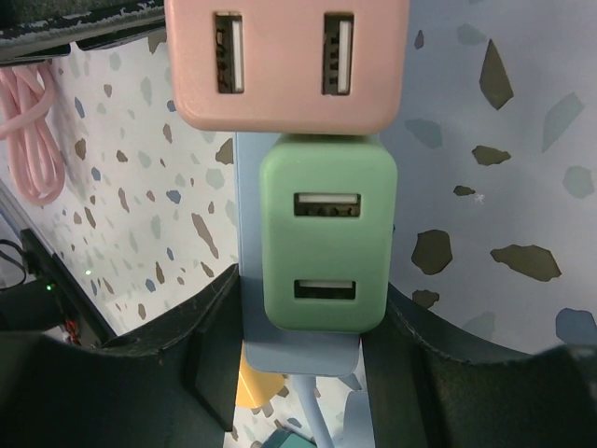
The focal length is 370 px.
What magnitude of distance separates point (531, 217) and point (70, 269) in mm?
471

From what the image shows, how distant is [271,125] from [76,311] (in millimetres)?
448

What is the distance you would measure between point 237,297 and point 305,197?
0.190 feet

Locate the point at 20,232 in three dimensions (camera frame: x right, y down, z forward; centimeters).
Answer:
(-37.1, 0.4, 47.2)

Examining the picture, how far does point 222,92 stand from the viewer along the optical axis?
2.61 inches

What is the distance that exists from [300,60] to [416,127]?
7.1 cm

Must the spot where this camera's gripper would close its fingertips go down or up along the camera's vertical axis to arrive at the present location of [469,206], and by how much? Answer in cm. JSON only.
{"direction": "up", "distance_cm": 2.6}

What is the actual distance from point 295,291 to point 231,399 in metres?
0.051

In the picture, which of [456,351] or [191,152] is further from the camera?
[191,152]

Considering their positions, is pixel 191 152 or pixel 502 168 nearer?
pixel 502 168

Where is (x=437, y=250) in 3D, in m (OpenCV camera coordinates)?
(0.048, 0.008, 0.133)

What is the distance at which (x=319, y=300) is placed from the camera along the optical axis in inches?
3.41

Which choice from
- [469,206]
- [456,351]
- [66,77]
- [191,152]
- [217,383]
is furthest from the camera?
[66,77]

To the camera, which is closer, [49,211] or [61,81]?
[61,81]

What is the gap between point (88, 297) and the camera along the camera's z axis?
417 millimetres

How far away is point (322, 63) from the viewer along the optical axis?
64mm

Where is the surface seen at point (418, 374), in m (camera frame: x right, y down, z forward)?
(0.020, 0.026, 0.066)

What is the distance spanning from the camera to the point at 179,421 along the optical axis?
0.232 feet

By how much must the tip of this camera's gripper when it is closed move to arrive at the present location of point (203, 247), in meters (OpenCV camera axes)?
(-0.063, -0.007, 0.081)

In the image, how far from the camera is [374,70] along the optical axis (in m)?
0.065

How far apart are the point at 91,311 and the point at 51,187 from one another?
0.558 feet

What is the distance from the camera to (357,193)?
7.5 cm

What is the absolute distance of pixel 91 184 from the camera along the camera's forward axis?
1.009 feet

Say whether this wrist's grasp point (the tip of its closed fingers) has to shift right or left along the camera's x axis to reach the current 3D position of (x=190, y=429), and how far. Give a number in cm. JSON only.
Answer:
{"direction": "left", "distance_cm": 2.3}

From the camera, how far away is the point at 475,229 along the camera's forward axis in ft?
0.402

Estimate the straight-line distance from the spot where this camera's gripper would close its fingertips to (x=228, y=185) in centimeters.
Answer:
7.4

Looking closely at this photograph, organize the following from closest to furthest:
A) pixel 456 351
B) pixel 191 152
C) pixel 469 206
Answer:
pixel 456 351, pixel 469 206, pixel 191 152
